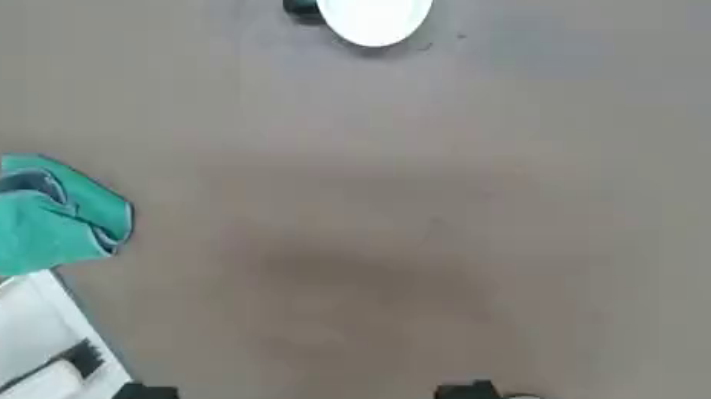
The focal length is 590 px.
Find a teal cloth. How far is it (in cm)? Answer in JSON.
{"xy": [43, 216], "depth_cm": 55.9}
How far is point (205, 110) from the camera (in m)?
0.580
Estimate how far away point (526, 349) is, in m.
0.643
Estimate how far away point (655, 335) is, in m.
0.639
